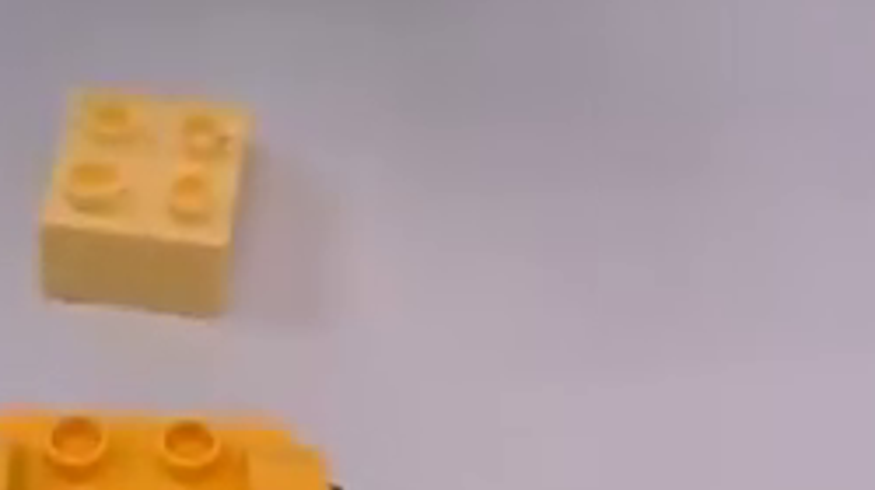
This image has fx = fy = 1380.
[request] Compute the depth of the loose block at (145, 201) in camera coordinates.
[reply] 23.6 centimetres
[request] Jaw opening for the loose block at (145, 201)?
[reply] 3.1 centimetres
